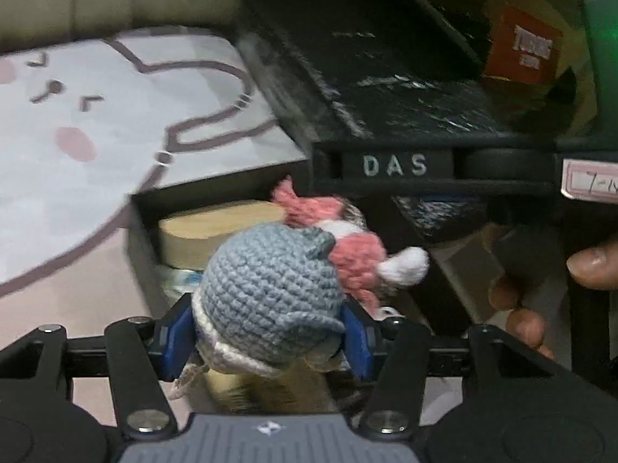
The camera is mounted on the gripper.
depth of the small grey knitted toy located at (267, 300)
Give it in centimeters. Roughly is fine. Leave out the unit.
11

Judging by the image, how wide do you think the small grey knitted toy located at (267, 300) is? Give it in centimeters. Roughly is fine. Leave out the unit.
5

